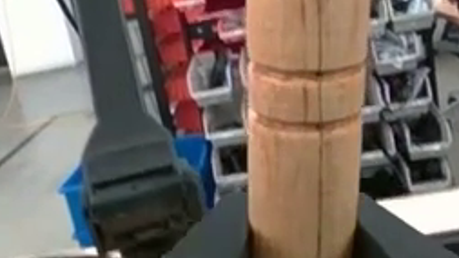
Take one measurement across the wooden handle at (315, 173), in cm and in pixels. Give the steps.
Actual span ≈ 1.5 cm
Endpoints: (249, 173), (358, 173)
Span in the image = 358 − 249 = 109 px
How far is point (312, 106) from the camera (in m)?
0.078
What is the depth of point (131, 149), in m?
0.441
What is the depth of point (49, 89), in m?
5.516
